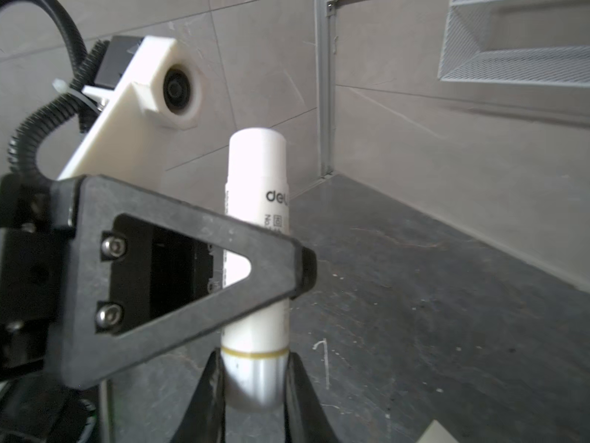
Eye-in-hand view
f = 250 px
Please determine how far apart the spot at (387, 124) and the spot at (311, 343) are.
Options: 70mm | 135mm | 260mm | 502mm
502mm
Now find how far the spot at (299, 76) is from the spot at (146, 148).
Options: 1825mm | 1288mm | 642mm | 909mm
642mm
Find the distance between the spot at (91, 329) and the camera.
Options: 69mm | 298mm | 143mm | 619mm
69mm
